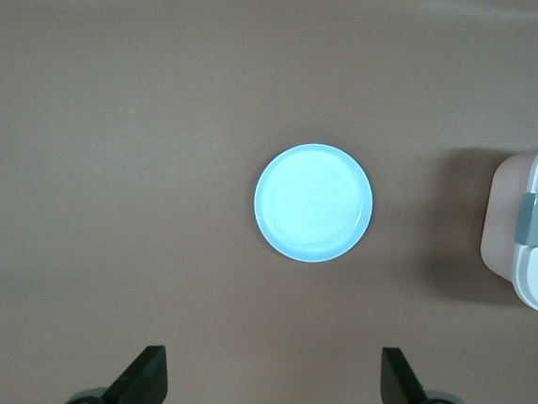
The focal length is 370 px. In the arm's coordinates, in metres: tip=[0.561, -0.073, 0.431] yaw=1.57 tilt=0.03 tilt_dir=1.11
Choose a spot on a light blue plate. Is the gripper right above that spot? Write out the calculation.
Light blue plate: pixel (313, 200)
Spot straight below the gripper: (282, 241)
Gap right in the picture: about 0.052 m
Gap up in the picture: about 0.065 m
Picture right, in the arm's axes = (cos(yaw), sin(yaw)) = (cos(1.57), sin(1.57)) = (0.001, 1.000)
Picture up, in the arm's axes = (-sin(yaw), cos(yaw)) = (-1.000, 0.001)
Move = gap right * picture right + gap up * picture up = 0.052 * (0.001, 1.000) + 0.065 * (-1.000, 0.001) = (-0.065, 0.052) m
New position = tip + move = (0.561, -0.073) + (-0.065, 0.052) = (0.496, -0.021) m
Length of the move = sqrt((-0.065)^2 + 0.052^2) = 0.083 m
Lined up (within 0.02 m)? 0.083 >= 0.02, so no
